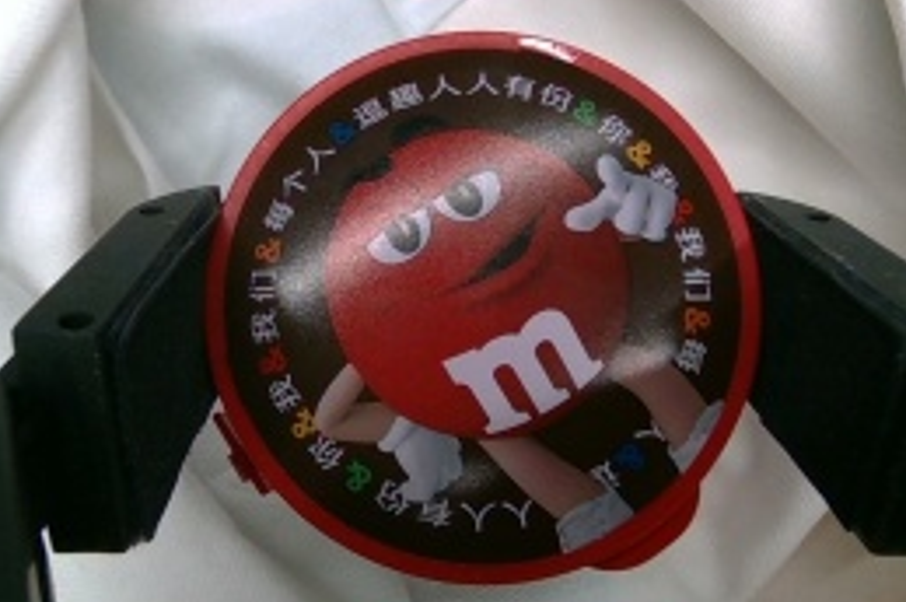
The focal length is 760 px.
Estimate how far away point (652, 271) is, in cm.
7.8
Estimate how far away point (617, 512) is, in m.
0.07
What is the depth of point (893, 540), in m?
0.07
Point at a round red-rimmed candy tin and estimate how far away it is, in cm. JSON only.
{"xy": [480, 281], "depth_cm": 7.8}
